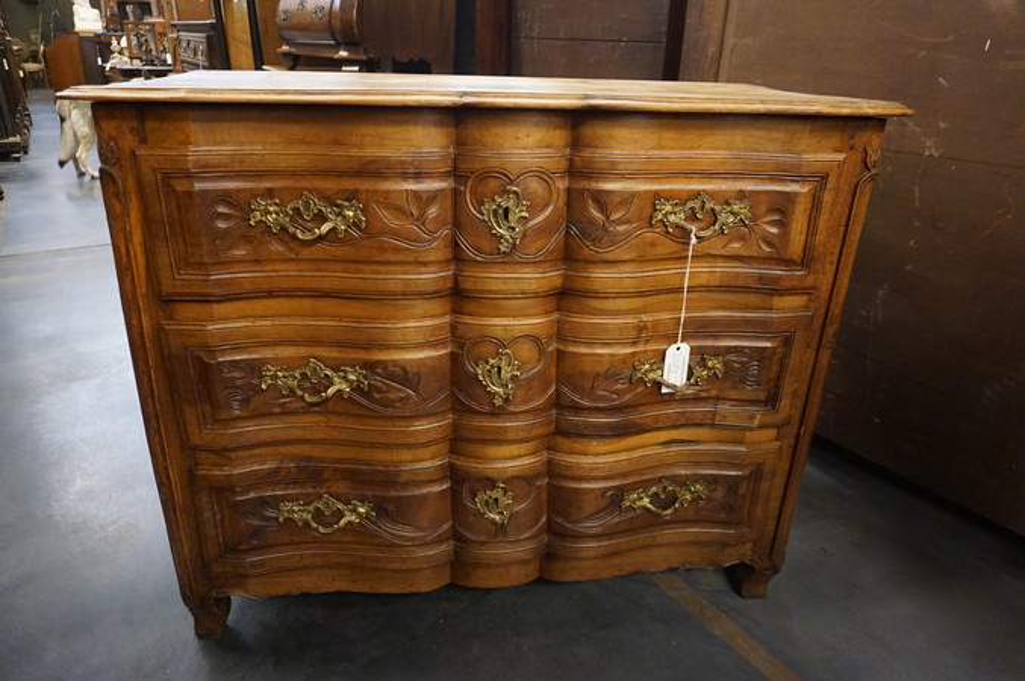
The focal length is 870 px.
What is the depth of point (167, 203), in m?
1.210
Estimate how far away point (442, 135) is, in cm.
121.7
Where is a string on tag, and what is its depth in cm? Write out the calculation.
Location: (686, 285)
Endpoints: (679, 344), (692, 227)
Size in pixels = √((692 − 679)² + (344 − 227)²) = 118 px
Physical size ≈ 18.5 cm
Distance = focal length × physical size ÷ size in pixels = 870 × 18.5 ÷ 118 = 136.4 cm
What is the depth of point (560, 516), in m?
1.481
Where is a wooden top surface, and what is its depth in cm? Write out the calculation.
Location: (477, 96)
Endpoints: (65, 90), (907, 114)
Size in pixels = √((907 − 65)² + (114 − 90)²) = 842 px
Physical size ≈ 121.8 cm
Distance = focal length × physical size ÷ size in pixels = 870 × 121.8 ÷ 842 = 125.9 cm
